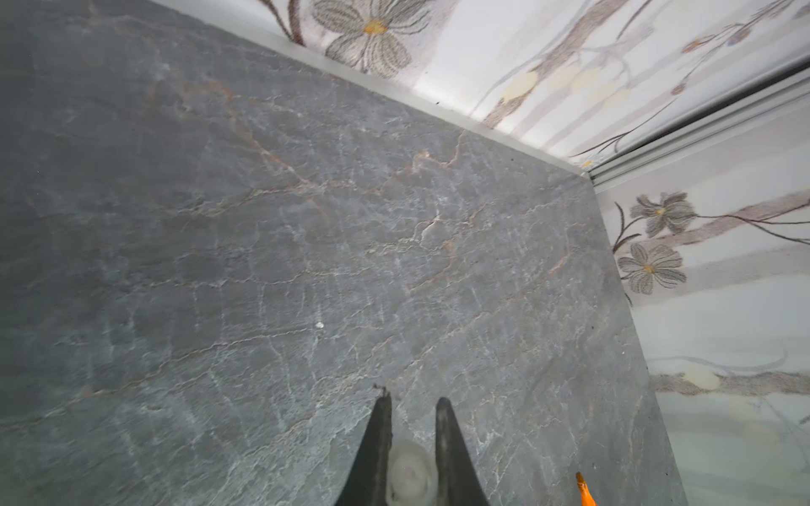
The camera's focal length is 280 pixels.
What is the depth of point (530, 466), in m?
0.264
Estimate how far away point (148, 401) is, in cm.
12.7
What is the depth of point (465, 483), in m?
0.060
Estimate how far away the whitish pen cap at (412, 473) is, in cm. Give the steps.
True size ≈ 1.1 cm
Edge pixels: (387, 473), (437, 473)
Size in the image = 437 - 387 = 50 px
Depth = focal length * true size / size in the image = 280 * 1.1 / 50 = 6.2 cm
